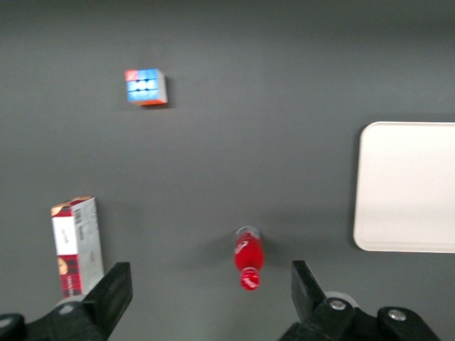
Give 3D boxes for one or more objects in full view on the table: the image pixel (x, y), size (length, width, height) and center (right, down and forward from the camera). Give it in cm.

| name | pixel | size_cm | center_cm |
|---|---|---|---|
| red bottle | [249, 258] | [4.8, 3.7, 19.2] | [3.8, 14.1, 48.6] |
| rubik's cube | [147, 87] | [6.5, 6.4, 5.0] | [-15.1, -15.6, 53.1] |

